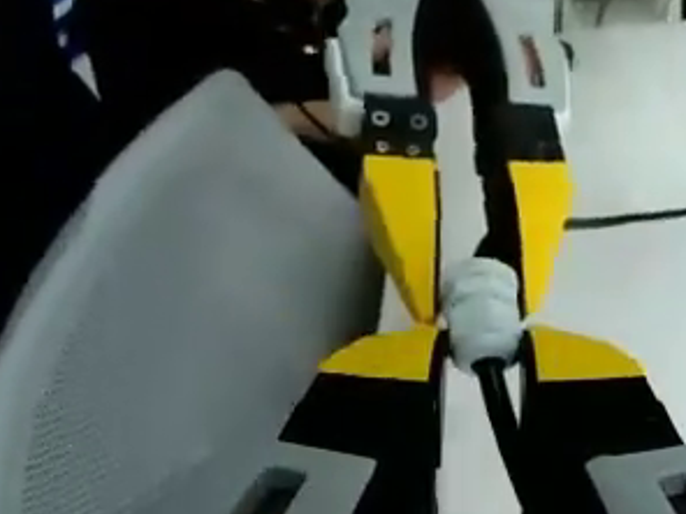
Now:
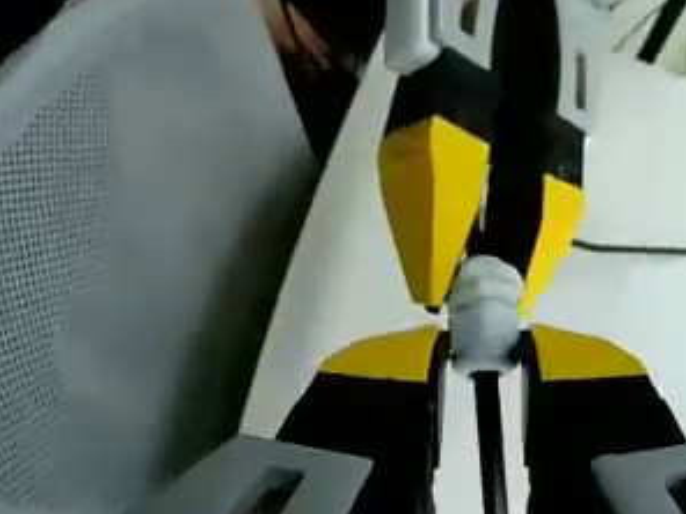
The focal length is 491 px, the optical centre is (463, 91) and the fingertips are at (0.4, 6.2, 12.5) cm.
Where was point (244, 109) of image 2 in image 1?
[294, 205]
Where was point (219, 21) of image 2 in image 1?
[243, 142]
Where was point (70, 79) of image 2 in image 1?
[120, 236]
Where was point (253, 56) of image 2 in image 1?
[288, 159]
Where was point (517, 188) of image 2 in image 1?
[500, 185]
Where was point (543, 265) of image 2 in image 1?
[536, 251]
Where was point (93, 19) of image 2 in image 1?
[126, 179]
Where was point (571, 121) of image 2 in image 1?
[529, 102]
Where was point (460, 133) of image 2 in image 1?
[392, 160]
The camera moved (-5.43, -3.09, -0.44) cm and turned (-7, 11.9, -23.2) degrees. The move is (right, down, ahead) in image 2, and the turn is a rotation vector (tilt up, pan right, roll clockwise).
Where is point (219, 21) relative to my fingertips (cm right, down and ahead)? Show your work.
In image 1: (243, 142)
Lens distortion: significant, but it mostly cancels in the depth
Without the rotation = (243, 142) rotated by (7, -11.9, 23.2) degrees = (117, -39)
Shift in x = 117 - 219 = -102 px
Pixels from centre = 117 - 463 = -346 px
Depth = (focal length * move right - pixels from centre * move ahead) / shift = (491 * (-5.43) - (-346) * (-0.44)) / (-102) = (-2666.13 - 152.24) / (-102) = -2818.37 / (-102) = 27.6 cm
Right of the camera: about -15.2 cm
Down from the camera: about -4.3 cm
Offset = (right, down, depth) - fingertips = (-15.2, -4.3, 27.6) - (0.4, 6.2, 12.5) = (-15.6, -10.5, 15.1) cm
Between the fingers? no
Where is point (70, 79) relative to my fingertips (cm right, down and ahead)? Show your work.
In image 1: (120, 236)
Lens distortion: too large to triangulate
Estimated depth: about 18.6 cm
Right of the camera: about -19.5 cm
Down from the camera: about -0.6 cm
Offset = (right, down, depth) - fingertips = (-19.5, -0.6, 18.6) - (0.4, 6.2, 12.5) = (-19.9, -6.8, 6.1) cm
Between the fingers? no
